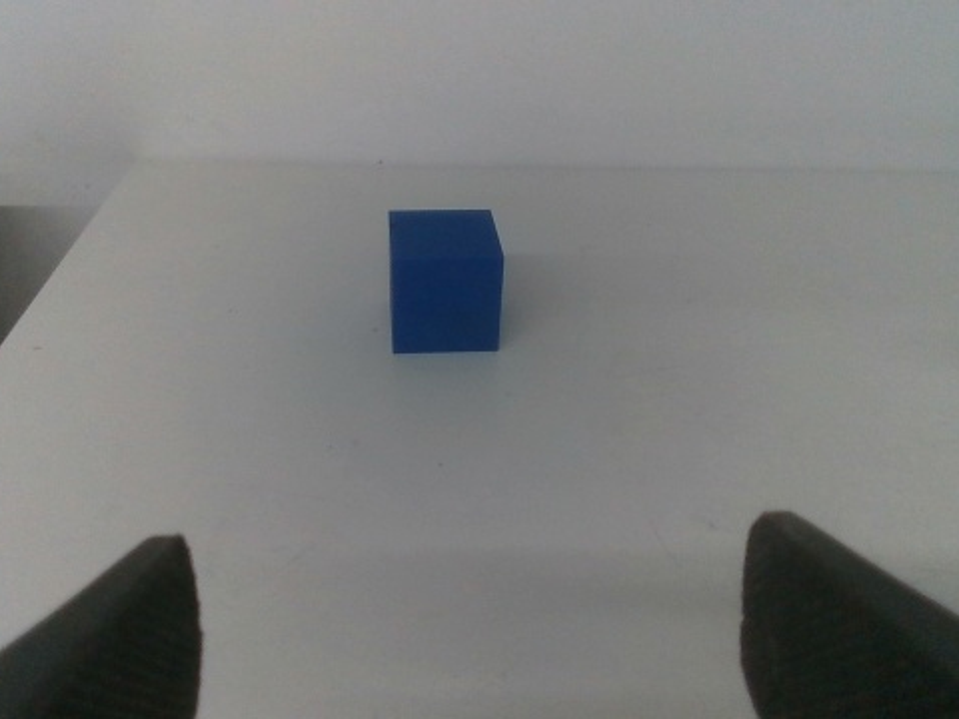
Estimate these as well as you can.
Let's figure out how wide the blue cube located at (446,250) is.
About 5.1 centimeters.
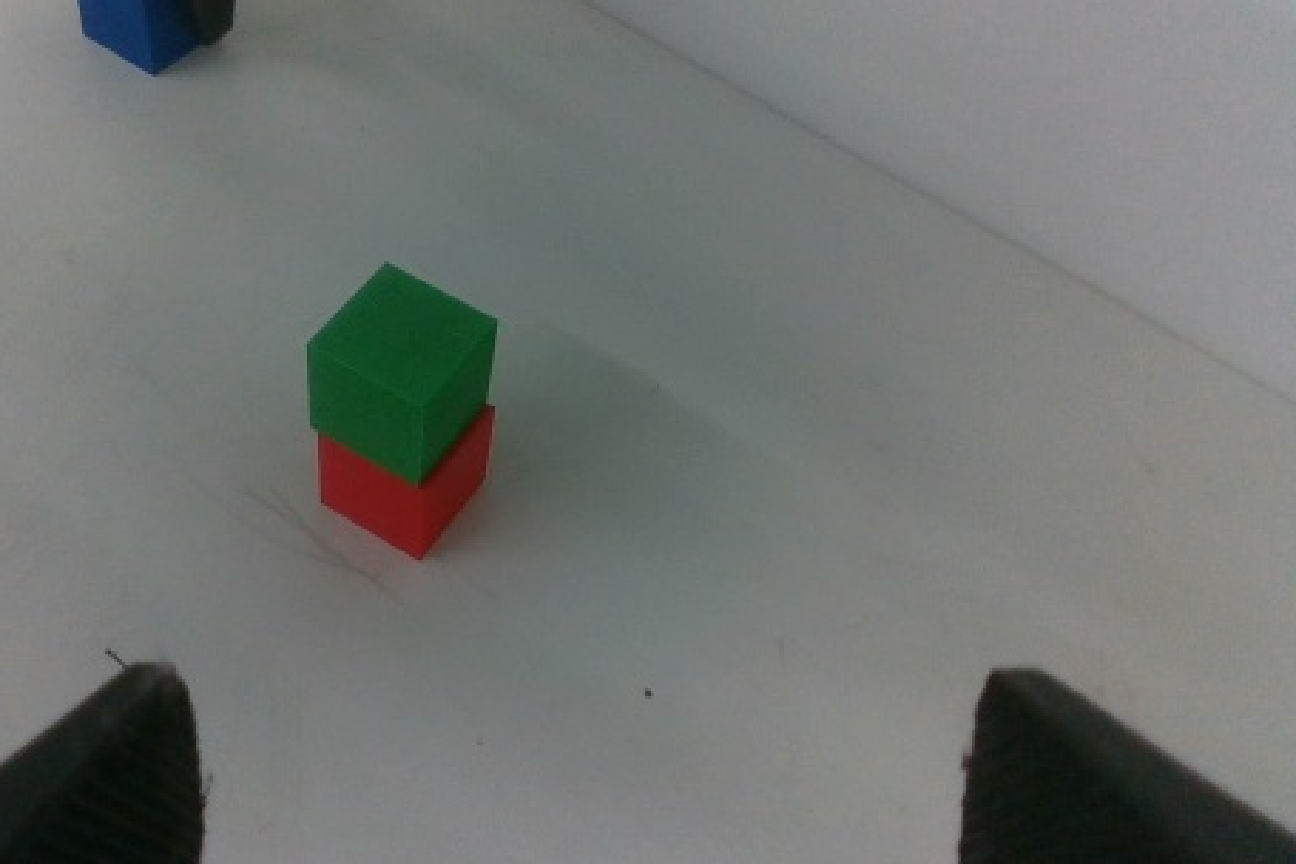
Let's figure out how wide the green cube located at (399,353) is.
About 6.6 centimeters.
